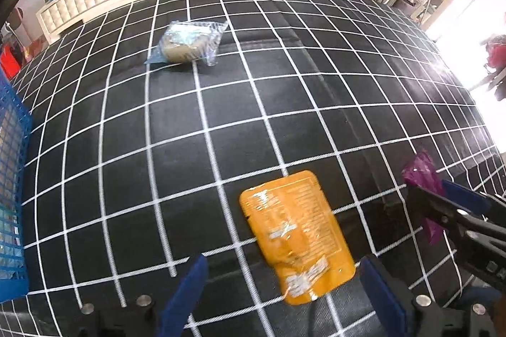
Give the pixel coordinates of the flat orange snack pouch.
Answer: column 297, row 234
